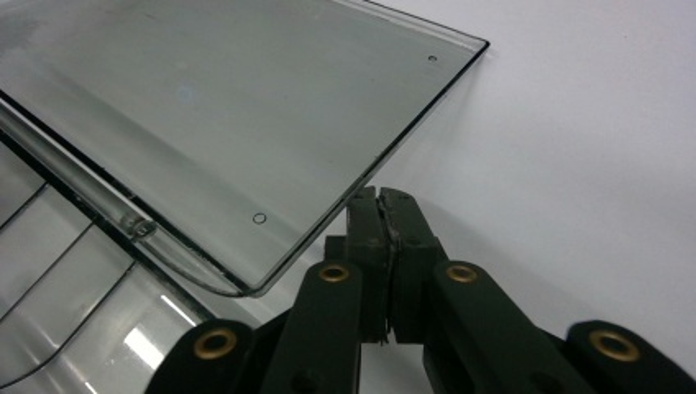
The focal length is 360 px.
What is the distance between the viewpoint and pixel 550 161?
4.56 inches

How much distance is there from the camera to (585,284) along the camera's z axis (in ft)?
0.33

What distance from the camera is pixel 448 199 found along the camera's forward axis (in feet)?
0.38

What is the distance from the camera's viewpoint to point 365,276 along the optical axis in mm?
77

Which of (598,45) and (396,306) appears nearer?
(396,306)

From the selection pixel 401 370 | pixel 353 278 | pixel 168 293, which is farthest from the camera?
pixel 168 293

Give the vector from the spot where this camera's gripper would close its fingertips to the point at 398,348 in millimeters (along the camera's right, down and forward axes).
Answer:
(5, 36, -13)

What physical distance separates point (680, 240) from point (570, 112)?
50 mm

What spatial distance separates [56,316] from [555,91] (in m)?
0.19

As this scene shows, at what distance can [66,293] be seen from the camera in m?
0.12

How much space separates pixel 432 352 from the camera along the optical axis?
0.07 metres

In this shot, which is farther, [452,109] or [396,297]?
[452,109]

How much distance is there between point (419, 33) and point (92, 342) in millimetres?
163

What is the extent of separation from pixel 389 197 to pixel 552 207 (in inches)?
2.12

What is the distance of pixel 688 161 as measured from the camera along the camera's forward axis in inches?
4.28

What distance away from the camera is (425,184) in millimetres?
119

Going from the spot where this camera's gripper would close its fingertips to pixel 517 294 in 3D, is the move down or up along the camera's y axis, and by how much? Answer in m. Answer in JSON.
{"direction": "down", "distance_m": 0.022}

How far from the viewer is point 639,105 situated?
119 mm

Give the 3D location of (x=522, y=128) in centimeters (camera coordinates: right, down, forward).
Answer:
(6.0, -2.3, 12.2)

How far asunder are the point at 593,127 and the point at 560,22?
49mm

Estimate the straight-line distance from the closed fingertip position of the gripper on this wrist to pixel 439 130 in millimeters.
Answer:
41

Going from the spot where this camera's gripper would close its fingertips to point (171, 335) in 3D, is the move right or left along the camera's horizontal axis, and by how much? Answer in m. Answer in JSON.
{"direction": "left", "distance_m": 0.064}

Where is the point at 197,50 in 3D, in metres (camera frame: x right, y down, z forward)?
(-0.068, -0.066, 0.161)

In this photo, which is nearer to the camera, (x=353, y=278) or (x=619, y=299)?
(x=353, y=278)

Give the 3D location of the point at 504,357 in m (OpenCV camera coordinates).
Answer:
(0.022, 0.023, 0.050)

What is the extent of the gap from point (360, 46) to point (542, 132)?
78 mm

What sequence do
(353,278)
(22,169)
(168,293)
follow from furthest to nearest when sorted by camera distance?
1. (22,169)
2. (168,293)
3. (353,278)
